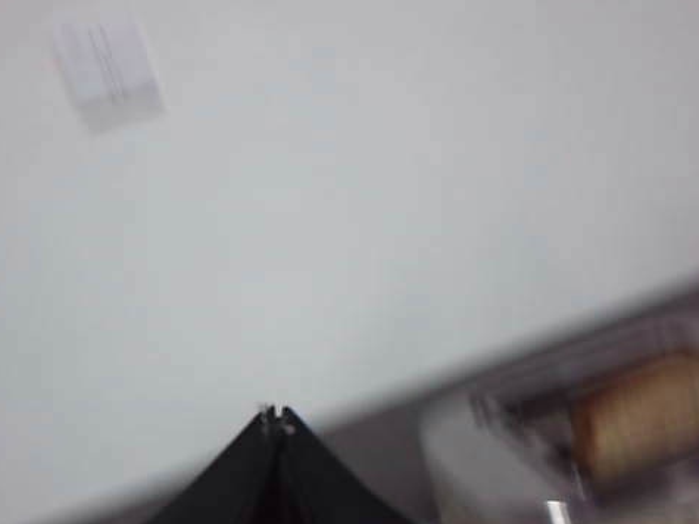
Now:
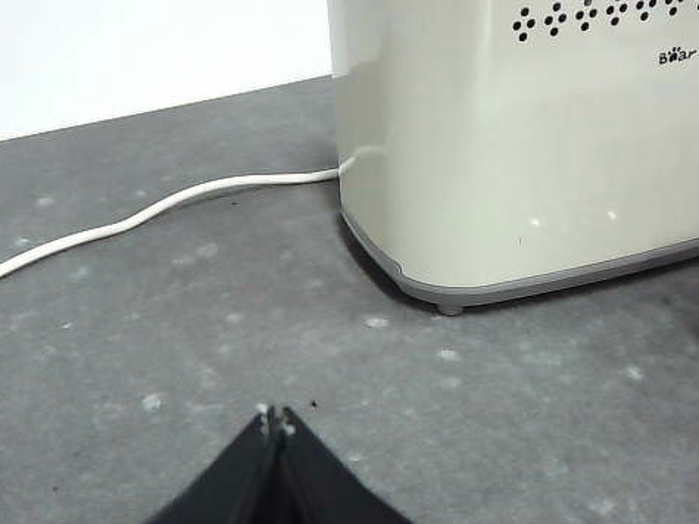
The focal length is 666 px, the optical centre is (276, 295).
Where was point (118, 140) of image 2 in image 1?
hidden
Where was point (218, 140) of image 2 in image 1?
hidden
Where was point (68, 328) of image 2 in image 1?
out of view
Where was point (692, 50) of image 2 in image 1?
out of view
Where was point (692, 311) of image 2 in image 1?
out of view
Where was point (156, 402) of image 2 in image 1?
out of view
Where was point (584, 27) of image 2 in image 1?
out of view
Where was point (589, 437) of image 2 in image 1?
out of view
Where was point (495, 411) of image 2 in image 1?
out of view
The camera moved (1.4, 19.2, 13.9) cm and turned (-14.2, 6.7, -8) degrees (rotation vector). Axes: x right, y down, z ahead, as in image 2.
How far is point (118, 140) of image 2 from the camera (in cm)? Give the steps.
In image 1: hidden, so can't triangulate
Estimated depth ≈ 66.2 cm
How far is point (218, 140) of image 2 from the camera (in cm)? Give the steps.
In image 1: hidden, so can't triangulate
Estimated depth ≈ 62.8 cm
